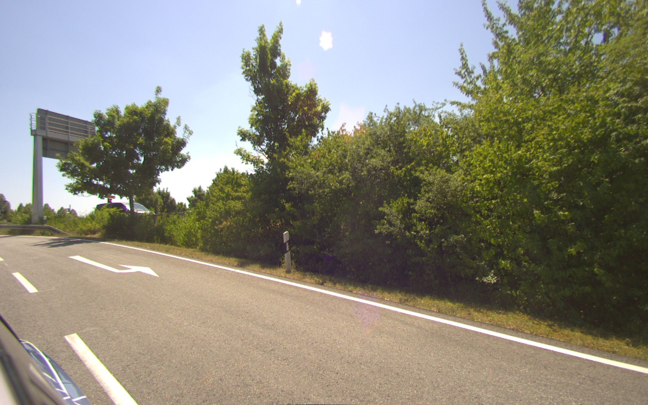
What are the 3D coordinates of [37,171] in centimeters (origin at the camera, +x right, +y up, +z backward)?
(-2002, 208, -2396)

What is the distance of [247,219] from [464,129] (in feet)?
21.5

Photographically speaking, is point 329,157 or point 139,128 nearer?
point 329,157

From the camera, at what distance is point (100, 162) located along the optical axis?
55.6 ft

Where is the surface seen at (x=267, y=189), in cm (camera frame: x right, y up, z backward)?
(-161, 37, -1050)

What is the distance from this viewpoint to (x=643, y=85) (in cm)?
470

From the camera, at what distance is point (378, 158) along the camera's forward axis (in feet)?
28.9

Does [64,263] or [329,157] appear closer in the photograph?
[329,157]

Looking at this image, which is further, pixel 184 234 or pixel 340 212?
pixel 184 234

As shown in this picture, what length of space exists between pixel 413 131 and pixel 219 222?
6.69m

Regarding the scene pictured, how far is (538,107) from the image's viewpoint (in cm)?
611

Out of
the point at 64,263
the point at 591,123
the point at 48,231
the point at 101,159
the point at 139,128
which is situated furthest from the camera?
the point at 48,231

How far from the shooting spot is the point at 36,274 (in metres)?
7.89

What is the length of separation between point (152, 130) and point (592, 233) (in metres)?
19.1

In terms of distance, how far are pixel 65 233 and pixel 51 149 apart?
27.7ft

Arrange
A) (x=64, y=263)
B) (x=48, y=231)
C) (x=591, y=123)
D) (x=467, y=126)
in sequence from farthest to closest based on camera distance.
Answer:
1. (x=48, y=231)
2. (x=64, y=263)
3. (x=467, y=126)
4. (x=591, y=123)

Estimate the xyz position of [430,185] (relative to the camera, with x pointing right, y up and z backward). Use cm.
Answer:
(238, 32, -719)

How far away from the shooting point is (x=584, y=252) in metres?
5.44

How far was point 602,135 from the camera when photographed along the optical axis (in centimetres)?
455

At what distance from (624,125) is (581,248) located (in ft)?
5.67

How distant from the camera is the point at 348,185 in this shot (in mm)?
7387

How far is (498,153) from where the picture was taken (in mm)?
5614

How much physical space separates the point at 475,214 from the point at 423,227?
110cm
